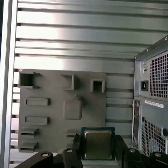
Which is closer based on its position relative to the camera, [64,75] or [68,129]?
[64,75]

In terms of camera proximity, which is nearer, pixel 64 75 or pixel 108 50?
pixel 64 75

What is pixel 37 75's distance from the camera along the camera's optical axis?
0.36 metres

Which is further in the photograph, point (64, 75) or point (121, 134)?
point (121, 134)

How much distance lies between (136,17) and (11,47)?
33.6 centimetres

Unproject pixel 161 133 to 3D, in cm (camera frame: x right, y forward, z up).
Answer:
(11.9, 20.5, -7.6)

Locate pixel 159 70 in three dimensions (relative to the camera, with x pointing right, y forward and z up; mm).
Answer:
(138, 247, 25)

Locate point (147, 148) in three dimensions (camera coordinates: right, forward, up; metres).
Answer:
(0.120, 0.251, -0.122)

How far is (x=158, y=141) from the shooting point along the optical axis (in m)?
0.21

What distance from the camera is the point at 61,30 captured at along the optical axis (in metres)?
0.36

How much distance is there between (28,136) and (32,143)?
0.094 feet

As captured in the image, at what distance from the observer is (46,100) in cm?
34.1

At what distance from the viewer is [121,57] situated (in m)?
0.35

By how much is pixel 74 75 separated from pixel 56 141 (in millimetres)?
175

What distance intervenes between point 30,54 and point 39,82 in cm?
7.8

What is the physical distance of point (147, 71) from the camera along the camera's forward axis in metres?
0.30

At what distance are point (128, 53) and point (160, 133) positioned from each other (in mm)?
212

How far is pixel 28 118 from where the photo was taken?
1.133 ft

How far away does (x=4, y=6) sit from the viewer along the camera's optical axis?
37.1 centimetres

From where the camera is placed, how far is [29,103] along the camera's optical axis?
346 mm

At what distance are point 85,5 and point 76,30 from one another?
71 mm
